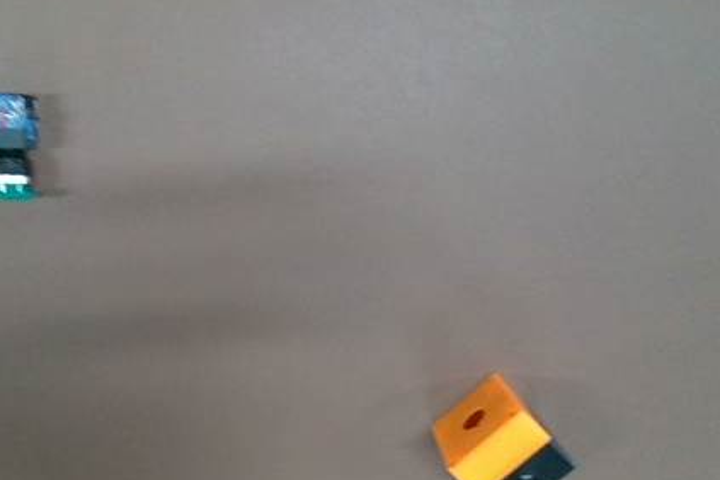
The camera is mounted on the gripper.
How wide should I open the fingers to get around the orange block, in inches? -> Approx. 2.9 inches
